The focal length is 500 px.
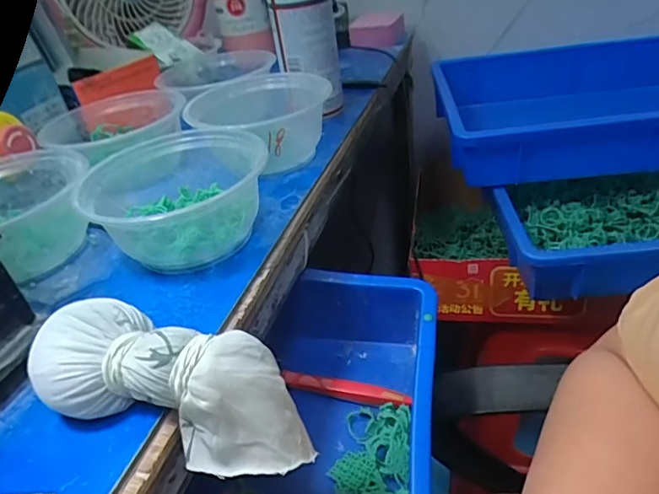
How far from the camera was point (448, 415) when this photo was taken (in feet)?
1.35

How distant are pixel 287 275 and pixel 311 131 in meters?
0.15

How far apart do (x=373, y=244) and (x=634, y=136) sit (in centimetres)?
58.7

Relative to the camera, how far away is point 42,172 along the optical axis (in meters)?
0.42

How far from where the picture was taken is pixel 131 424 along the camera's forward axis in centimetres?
25.4

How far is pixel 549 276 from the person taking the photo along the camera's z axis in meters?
0.51

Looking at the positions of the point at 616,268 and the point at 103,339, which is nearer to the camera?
the point at 103,339

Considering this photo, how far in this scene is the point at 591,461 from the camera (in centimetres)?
23.3

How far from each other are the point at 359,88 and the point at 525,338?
39.1 centimetres

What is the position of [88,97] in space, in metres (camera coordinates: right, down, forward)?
(-0.256, -0.159, 0.530)

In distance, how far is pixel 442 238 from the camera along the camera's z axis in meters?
0.73

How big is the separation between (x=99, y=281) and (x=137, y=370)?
149mm

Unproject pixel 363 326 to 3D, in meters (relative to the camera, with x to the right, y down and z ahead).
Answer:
(0.031, 0.072, 0.452)

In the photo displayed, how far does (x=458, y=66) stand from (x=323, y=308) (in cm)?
49.7

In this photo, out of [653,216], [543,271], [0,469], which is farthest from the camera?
[653,216]

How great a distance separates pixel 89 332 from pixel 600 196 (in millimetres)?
607

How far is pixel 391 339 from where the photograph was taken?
1.491 ft

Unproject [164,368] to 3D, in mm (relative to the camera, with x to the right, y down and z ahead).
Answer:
(-78, 57, 234)

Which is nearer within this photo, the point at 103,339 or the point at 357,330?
the point at 103,339

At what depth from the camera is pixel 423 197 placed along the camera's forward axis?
852 mm

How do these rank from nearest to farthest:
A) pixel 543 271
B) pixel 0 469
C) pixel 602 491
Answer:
pixel 602 491, pixel 0 469, pixel 543 271

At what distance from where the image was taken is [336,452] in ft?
1.27

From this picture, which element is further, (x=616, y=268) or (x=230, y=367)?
(x=616, y=268)
